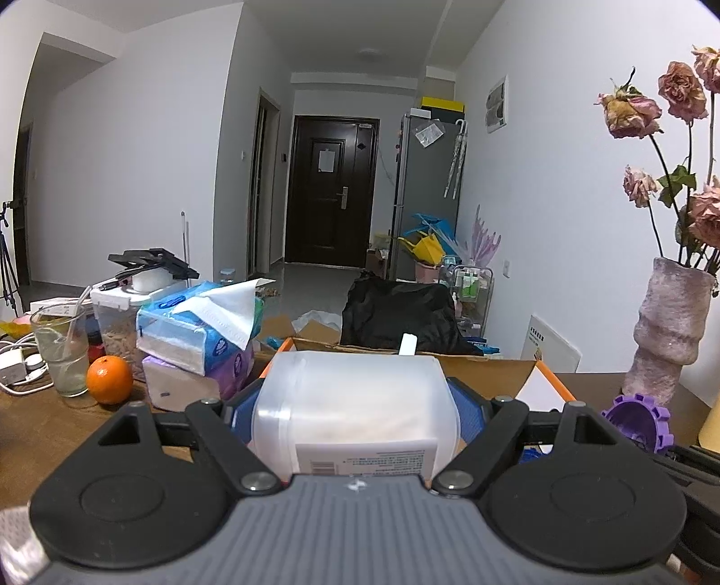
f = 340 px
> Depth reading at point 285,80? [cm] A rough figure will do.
348
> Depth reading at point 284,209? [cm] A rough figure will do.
433
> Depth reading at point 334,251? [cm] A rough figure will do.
459
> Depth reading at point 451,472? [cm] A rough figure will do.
6
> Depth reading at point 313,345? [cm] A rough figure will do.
40
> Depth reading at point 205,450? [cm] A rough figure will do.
7
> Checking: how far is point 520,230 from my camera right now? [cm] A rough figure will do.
153
